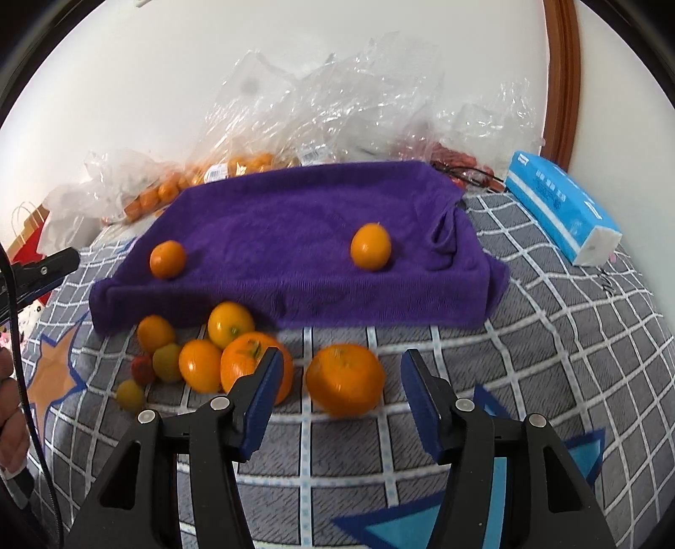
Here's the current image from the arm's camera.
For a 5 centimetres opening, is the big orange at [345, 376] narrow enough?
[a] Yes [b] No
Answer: [a] Yes
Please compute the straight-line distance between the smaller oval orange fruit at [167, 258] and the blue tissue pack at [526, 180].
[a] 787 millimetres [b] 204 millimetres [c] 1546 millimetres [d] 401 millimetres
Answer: [d] 401 millimetres
